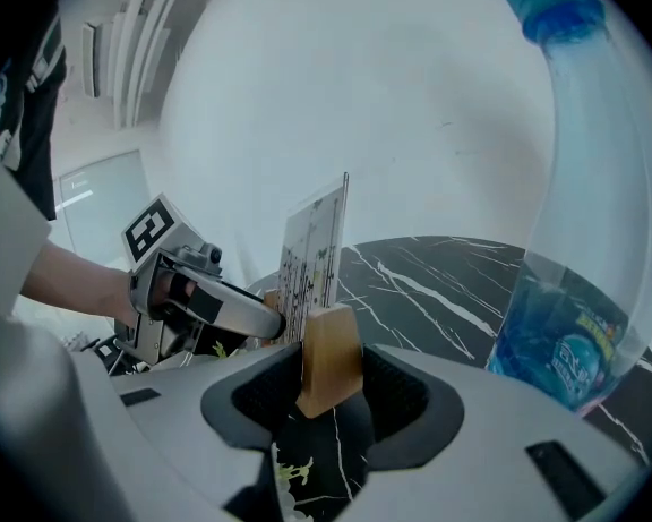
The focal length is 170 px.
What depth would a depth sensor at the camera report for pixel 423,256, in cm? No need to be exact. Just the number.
34
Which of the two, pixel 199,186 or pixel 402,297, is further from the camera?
pixel 199,186
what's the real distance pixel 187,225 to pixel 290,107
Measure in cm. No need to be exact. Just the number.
62
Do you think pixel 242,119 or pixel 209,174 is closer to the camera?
pixel 242,119
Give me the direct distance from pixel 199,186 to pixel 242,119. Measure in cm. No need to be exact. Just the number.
80
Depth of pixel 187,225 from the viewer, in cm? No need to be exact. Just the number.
14
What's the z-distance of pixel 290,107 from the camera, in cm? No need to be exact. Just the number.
49
